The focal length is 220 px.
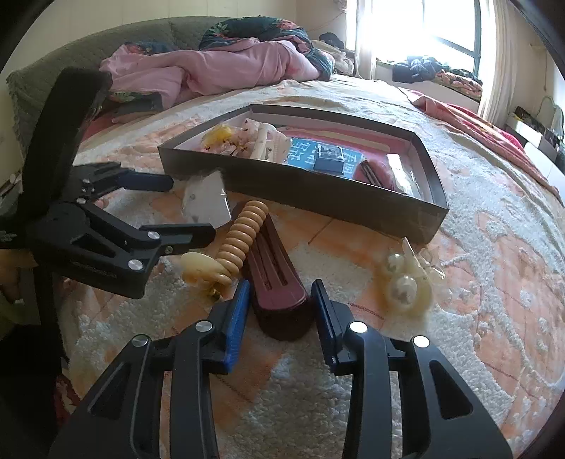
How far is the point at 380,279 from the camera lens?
133mm

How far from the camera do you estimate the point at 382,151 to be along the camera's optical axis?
28.8 centimetres

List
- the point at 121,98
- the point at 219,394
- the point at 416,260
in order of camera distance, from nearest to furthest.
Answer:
the point at 219,394 → the point at 416,260 → the point at 121,98

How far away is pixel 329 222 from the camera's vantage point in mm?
175

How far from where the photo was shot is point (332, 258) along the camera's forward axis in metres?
0.146

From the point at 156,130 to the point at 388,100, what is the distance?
2.552ft

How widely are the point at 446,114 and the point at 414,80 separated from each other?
2115 mm

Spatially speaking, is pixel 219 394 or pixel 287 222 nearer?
pixel 219 394

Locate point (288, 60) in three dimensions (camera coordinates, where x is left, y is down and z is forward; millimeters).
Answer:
(-37, -742, 720)

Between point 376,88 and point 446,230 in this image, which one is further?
point 376,88

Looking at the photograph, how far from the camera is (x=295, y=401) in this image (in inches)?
3.15

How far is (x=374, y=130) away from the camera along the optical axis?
0.992 feet

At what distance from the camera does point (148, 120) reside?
1.644 ft

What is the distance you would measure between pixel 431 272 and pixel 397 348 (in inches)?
2.48

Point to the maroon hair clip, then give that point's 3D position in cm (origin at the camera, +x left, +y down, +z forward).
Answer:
(279, 286), at (0.0, 2.9, 11.3)

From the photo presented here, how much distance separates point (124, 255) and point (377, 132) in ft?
1.192

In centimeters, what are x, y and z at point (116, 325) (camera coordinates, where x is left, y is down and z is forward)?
(11.3, 6.4, 10.7)

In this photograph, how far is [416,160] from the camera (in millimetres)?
247
